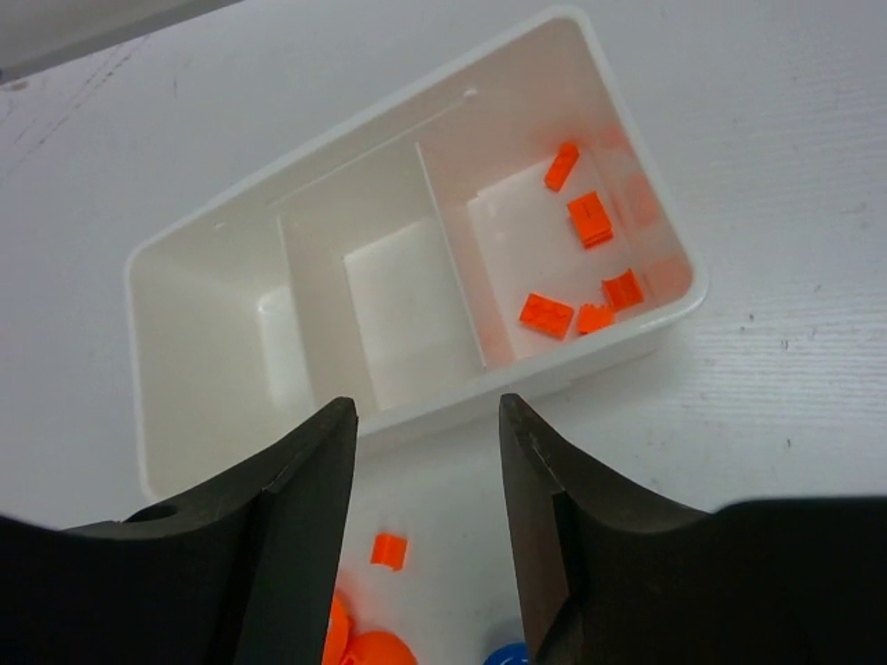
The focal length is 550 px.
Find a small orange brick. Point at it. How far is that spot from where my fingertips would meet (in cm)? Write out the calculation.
Where the fingertips would meet: pixel (426, 407), depth ≈ 14.9 cm
Small orange brick: pixel (546, 315), depth ≈ 28.4 cm
Forward = object depth − fingertip depth = 28.4 − 14.9 = 13.5 cm
Right of the fingertips ≈ 5.7 cm
Down from the fingertips ≈ -3.0 cm
Straight-line distance = √(forward² + right² + down²) = √(13.5² + 5.7² + (-3.0)²) = 15.0 cm
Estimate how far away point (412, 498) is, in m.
0.306
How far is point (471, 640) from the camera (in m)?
0.277
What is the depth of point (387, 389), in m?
0.322
